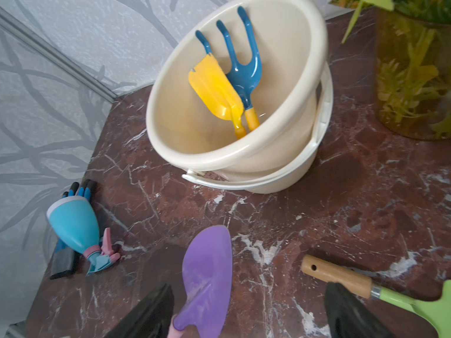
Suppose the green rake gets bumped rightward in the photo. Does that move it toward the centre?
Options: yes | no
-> no
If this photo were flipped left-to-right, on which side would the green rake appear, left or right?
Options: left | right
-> left
